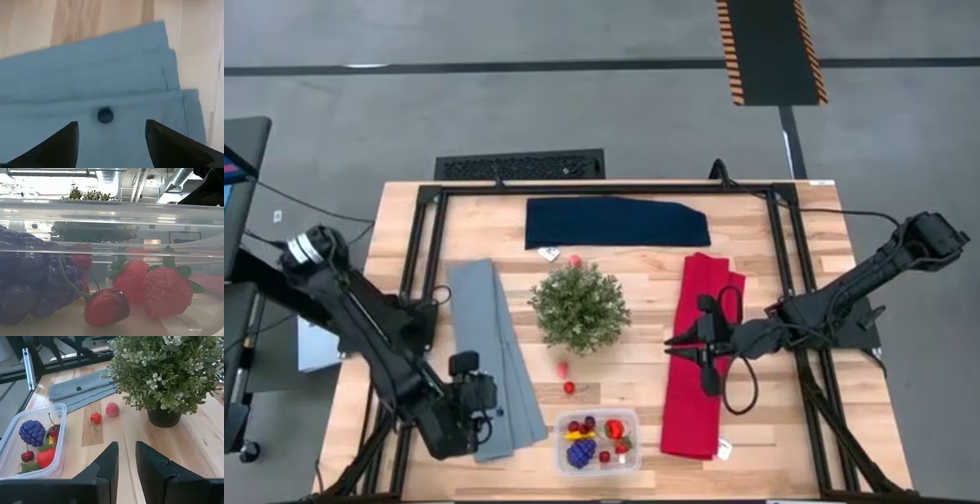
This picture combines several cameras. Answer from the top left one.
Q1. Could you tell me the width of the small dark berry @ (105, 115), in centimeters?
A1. 1.5 centimeters.

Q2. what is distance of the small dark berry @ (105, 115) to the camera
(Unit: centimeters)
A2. 17.3 centimeters.

